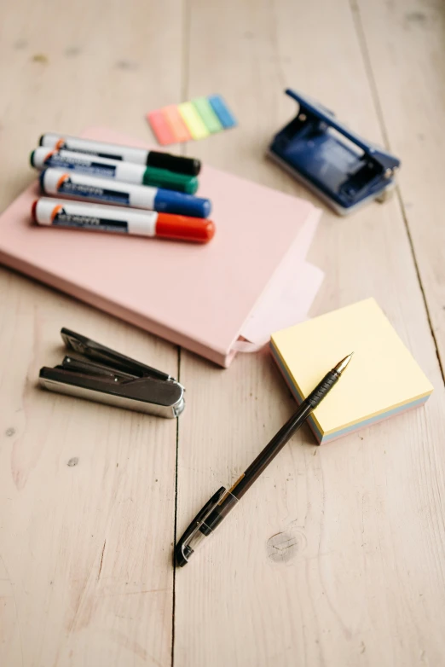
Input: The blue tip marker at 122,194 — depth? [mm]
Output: 622 millimeters
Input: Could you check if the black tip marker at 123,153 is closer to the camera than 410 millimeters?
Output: No
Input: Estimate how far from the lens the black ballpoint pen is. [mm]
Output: 534 millimeters
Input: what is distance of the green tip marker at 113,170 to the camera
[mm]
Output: 632 millimeters
